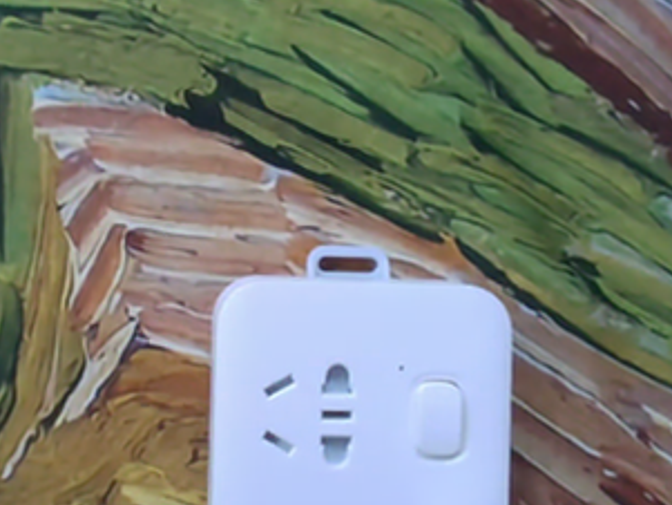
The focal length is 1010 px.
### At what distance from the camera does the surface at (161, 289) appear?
272 millimeters

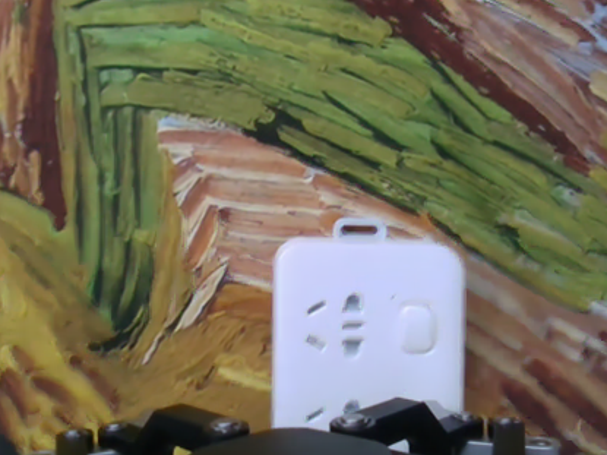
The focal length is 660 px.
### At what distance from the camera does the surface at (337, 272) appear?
259 millimeters

